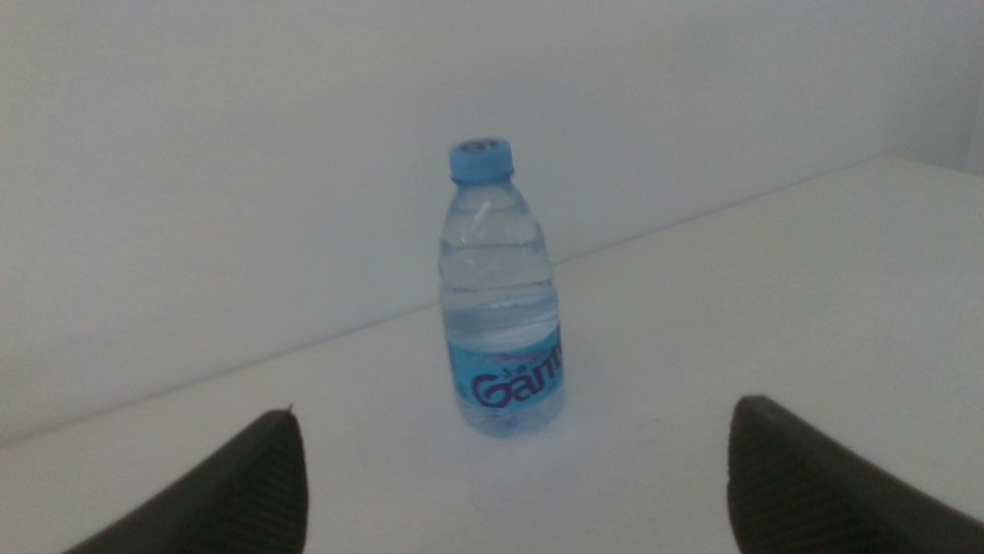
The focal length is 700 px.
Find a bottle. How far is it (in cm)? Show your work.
Position in the image: (500, 300)
Edge pixels: (479, 139), (516, 435)
Span in pixels = √((516 − 479)² + (435 − 139)²) = 298 px
Actual span ≈ 16.7 cm
Depth = focal length × actual span ÷ span in pixels = 700 × 16.7 ÷ 298 = 39.2 cm
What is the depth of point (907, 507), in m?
0.080
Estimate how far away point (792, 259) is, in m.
0.561
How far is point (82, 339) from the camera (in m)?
0.448
